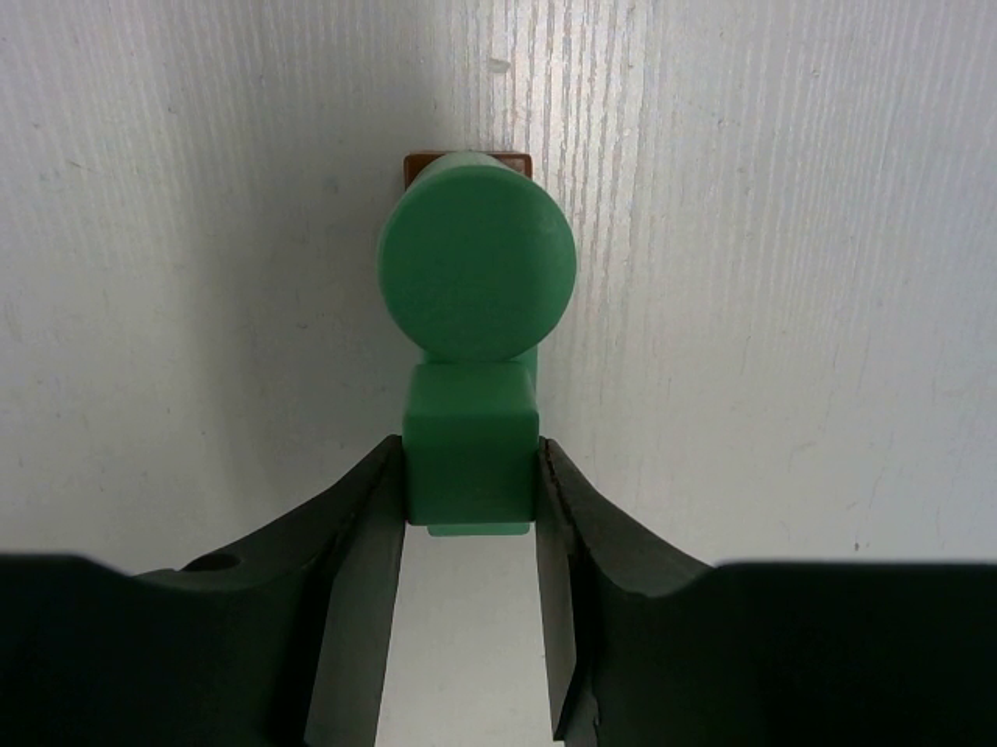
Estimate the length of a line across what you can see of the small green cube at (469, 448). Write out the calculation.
Physical span ≈ 2.8 cm
Edges: (405, 448), (538, 448)
Span in the image = 538 − 405 = 133 px
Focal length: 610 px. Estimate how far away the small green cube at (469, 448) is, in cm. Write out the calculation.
Distance from the camera = focal length × physical span / span in the image = 610 × 2.8 / 133 = 12.8 cm
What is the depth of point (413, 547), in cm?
21.3
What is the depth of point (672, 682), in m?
0.049
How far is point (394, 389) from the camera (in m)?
0.190
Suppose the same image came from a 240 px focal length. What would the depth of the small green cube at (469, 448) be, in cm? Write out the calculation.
Distance from the camera = focal length × physical span / span in the image = 240 × 2.8 / 133 = 5.1 cm
